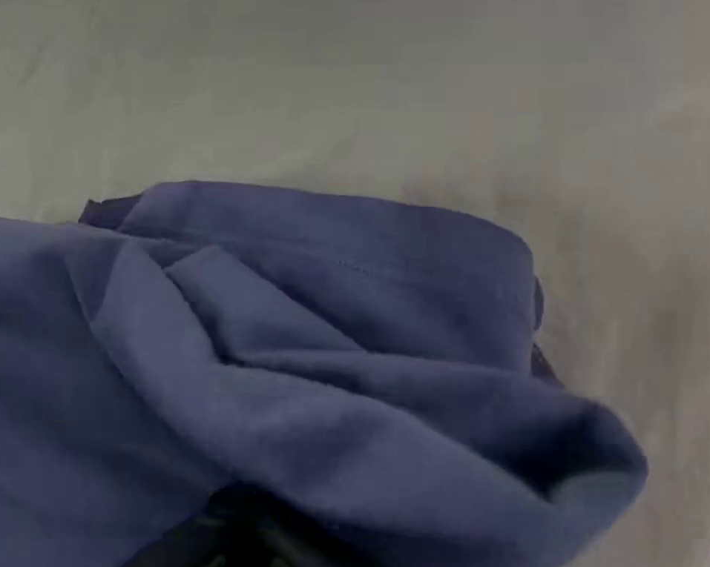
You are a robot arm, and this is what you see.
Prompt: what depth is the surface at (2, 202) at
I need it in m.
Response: Approximately 0.191 m.

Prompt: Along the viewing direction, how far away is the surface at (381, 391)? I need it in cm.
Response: Approximately 9.5 cm.

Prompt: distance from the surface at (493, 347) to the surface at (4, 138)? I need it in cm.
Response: Approximately 32.8 cm.

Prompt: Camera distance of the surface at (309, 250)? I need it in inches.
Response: Approximately 4.7 in.

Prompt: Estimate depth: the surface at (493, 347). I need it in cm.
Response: Approximately 10.3 cm.

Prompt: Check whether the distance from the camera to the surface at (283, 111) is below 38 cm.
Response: Yes.

